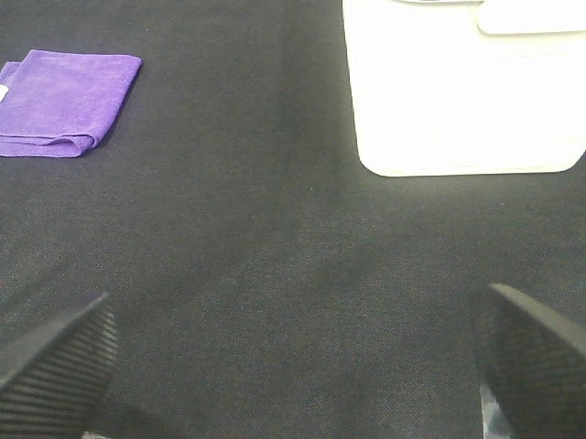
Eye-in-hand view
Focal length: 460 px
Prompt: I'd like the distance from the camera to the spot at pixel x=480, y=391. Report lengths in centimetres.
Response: 33.3

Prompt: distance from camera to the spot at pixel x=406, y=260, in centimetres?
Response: 40.2

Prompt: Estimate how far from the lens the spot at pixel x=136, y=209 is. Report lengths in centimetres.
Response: 45.0

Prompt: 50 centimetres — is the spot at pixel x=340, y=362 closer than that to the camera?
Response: Yes

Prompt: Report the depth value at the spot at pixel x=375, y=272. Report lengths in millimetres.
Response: 396

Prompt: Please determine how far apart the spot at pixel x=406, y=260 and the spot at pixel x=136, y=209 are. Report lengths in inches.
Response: 10.2

